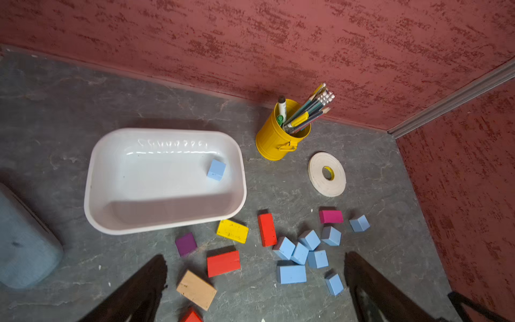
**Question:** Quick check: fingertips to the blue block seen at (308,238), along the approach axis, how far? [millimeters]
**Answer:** 216 millimeters along the approach axis.

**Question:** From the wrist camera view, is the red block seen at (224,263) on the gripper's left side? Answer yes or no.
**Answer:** yes

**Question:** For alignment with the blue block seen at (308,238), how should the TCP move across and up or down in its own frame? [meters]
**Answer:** Move 0.116 meters to the right and 0.234 meters down.

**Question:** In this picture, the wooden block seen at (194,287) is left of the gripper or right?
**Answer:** The answer is left.

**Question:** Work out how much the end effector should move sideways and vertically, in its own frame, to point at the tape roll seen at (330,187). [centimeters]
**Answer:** The sideways and vertical offset from the gripper's axis to the tape roll seen at (330,187) is 20.5 centimeters to the right and 19.9 centimeters down.

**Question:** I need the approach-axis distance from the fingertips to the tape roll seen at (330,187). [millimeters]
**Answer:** The tape roll seen at (330,187): 348 millimeters.

